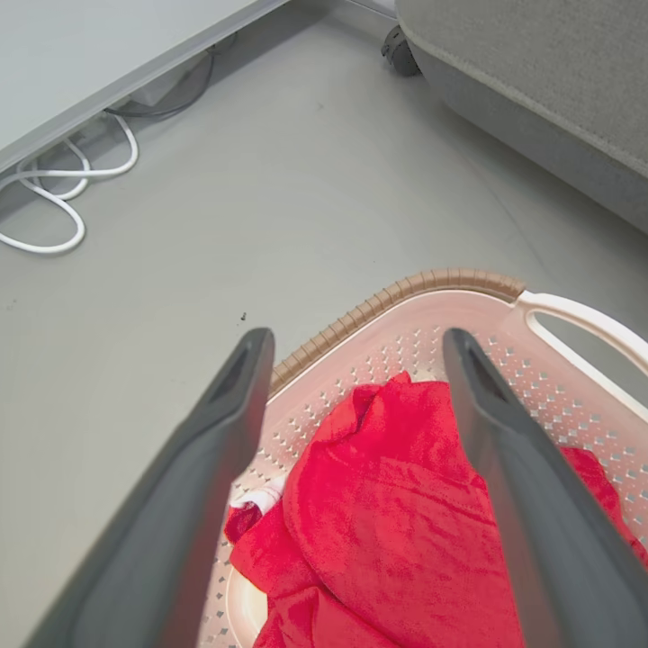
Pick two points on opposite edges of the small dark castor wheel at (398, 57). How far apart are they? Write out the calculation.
Actual span: about 6.0 cm
Edge pixels: (388, 34), (407, 76)
Apparent span = sqrt((407 - 388)^2 + (76 - 34)^2) = 46 px
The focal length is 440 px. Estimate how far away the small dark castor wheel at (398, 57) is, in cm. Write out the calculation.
Depth = focal length * actual span / apparent span = 440 * 6.0 / 46 = 57.4 cm
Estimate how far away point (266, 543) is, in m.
0.269
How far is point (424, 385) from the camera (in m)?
0.312
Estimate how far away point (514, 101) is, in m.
0.384
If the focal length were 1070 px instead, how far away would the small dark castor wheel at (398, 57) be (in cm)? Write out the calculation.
Depth = focal length * actual span / apparent span = 1070 * 6.0 / 46 = 139.6 cm
